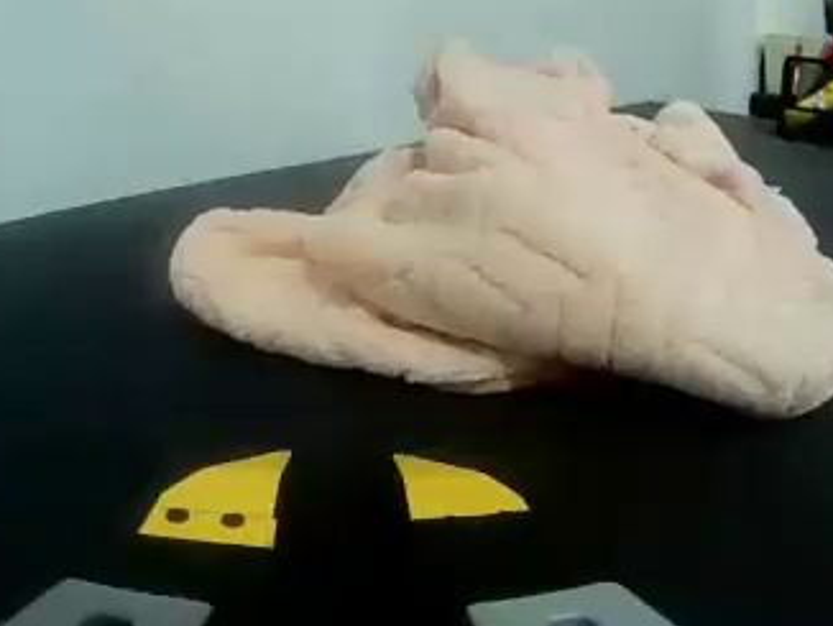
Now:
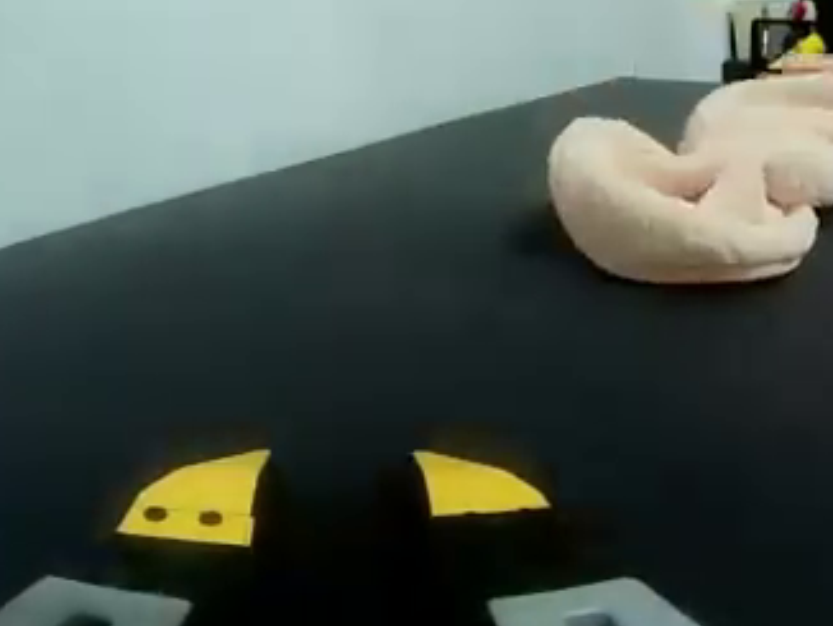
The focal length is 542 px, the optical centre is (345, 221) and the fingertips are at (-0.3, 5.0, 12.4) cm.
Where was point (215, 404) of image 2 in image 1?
[239, 405]
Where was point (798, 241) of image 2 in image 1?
[808, 285]
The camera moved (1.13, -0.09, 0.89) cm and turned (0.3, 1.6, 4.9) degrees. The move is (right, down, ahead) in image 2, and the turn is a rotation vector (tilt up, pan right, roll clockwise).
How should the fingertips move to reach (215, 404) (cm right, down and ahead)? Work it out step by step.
In image 1: (239, 405)
Lens distortion: too large to triangulate
Depth by eye ≈ 16.4 cm
Right of the camera ≈ -4.2 cm
Down from the camera ≈ 5.9 cm
From the fingertips = (right, down, depth) - fingertips = (-4.2, 5.9, 16.4) - (-0.3, 5.0, 12.4) = (-3.9, 0.9, 4.0) cm
Between the fingers? no
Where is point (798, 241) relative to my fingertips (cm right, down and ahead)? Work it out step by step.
In image 1: (808, 285)
Lens distortion: too large to triangulate
Depth by eye ≈ 16.1 cm
Right of the camera ≈ 18.3 cm
Down from the camera ≈ 0.8 cm
From the fingertips = (right, down, depth) - fingertips = (18.3, 0.8, 16.1) - (-0.3, 5.0, 12.4) = (18.6, -4.2, 3.7) cm
Between the fingers? no
